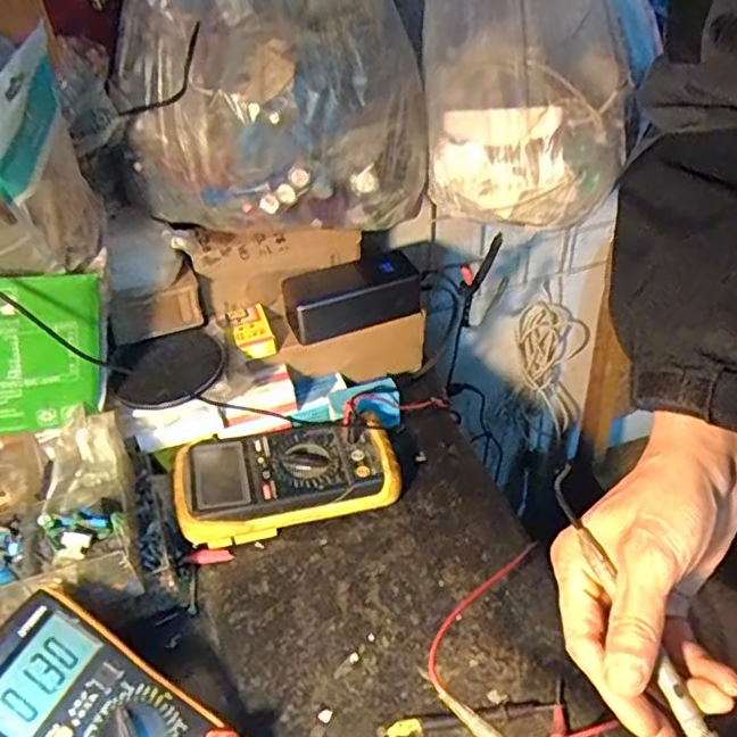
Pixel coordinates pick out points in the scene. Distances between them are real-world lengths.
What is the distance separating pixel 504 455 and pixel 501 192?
690 millimetres

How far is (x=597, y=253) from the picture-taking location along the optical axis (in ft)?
2.979

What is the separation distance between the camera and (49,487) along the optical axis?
0.505 metres

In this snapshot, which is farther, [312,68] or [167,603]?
[167,603]

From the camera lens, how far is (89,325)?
0.483 m

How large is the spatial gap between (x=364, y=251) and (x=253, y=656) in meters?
0.377

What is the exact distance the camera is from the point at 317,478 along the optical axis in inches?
22.59

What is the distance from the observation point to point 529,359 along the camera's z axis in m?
0.968

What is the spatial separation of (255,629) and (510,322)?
56.0 cm

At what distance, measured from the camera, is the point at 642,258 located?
405mm

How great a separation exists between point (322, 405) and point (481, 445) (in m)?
0.445

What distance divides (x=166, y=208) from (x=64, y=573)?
29.2 cm

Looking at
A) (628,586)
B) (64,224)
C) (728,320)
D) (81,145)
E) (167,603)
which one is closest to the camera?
(628,586)

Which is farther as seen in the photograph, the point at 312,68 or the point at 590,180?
the point at 590,180

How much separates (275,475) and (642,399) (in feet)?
1.022

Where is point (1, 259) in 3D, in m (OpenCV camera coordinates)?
(-0.232, -0.069, 0.426)

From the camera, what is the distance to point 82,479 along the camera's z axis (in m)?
0.512

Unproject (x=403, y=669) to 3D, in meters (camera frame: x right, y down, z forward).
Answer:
(0.025, 0.219, 0.488)

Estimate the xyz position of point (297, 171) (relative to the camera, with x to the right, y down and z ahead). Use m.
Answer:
(-0.050, -0.138, 0.471)

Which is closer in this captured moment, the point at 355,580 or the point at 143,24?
the point at 143,24

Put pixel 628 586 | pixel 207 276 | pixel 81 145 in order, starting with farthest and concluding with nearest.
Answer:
1. pixel 207 276
2. pixel 81 145
3. pixel 628 586

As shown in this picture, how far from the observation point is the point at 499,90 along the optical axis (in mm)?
485

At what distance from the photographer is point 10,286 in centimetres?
43.8
